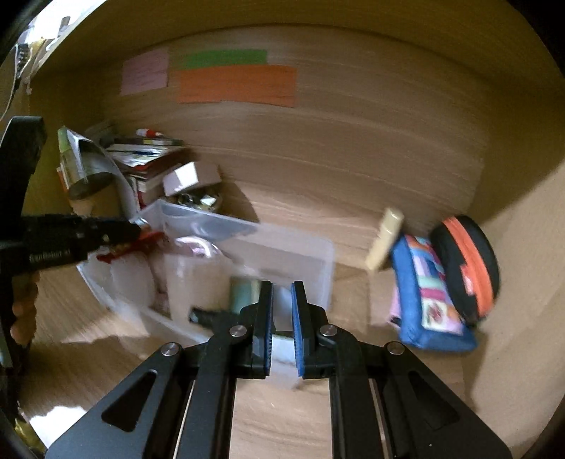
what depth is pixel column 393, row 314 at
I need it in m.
0.234
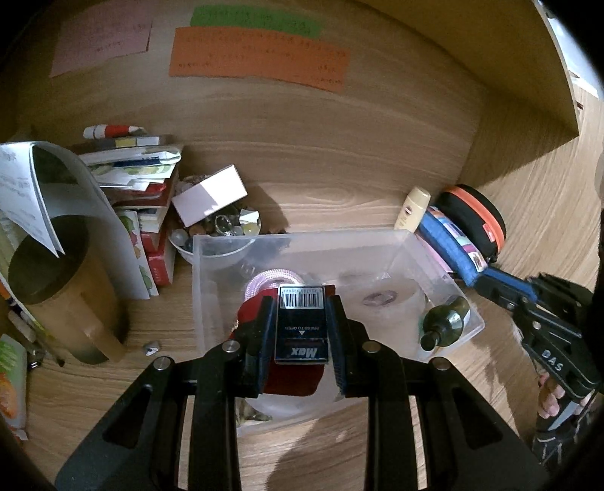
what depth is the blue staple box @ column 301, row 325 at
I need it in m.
0.110
